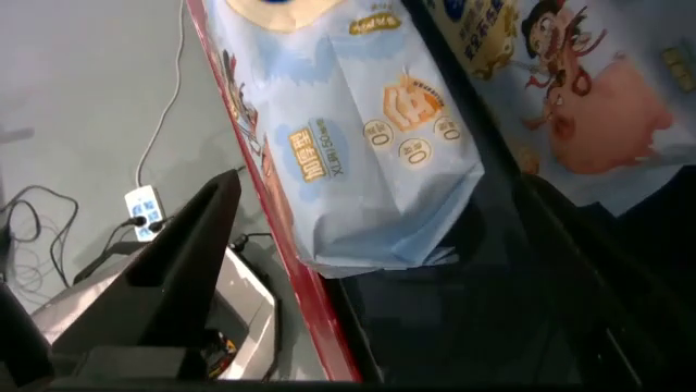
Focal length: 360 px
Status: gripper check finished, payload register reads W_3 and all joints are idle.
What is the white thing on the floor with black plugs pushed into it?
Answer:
It is a power strip.
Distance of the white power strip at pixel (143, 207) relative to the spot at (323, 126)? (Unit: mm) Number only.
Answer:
1235
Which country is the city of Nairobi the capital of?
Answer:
Nairobi is the capital of Kenya.
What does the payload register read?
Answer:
It reads W_3.
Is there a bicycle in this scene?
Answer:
No, there is no bicycle in view.
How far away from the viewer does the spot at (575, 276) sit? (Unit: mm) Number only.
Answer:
86
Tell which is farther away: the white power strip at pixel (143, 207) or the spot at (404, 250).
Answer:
white power strip at pixel (143, 207)
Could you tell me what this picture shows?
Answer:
Two light blue printed packages lie on a dark surface with a red edge, with a power strip and cables on the grey floor beside it and black gripper parts in the foreground.
